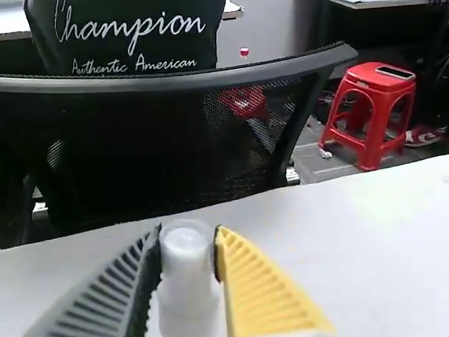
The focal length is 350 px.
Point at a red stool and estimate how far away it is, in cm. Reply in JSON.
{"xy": [378, 89], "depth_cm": 131.5}
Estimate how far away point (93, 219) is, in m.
0.575
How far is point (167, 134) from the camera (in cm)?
47.4
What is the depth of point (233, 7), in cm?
133.9
